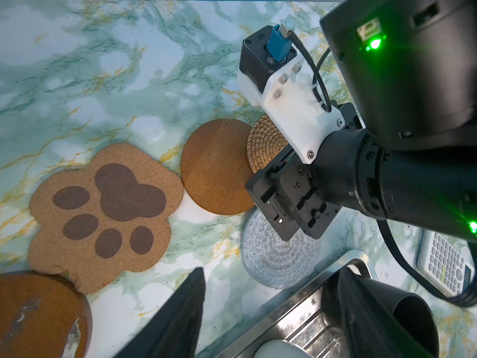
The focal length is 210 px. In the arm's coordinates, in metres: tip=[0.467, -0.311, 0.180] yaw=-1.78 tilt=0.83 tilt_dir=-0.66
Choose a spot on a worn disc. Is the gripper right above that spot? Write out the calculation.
Worn disc: pixel (18, 318)
Spot straight below the gripper: (205, 243)
Offset right in the image ≈ -0.141 m
Offset up in the image ≈ -0.045 m
Image right, in the arm's axes = (cos(yaw), sin(yaw)) = (cos(-1.78), sin(-1.78)) = (-0.208, -0.978)
Image up, in the arm's axes = (-sin(yaw), cos(yaw)) = (0.978, -0.208)
Move = offset right × image right + offset up × image up = -0.141 × (-0.208, -0.978) + (-0.045) × (0.978, -0.208) = (-0.015, 0.147) m
New position = tip + move = (0.467, -0.311) + (-0.015, 0.147) = (0.452, -0.164) m
Distance to move = √((-0.015)² + 0.147²) = 0.148 m
Lined up (within 0.02 m)? 0.148 ≥ 0.02, so no
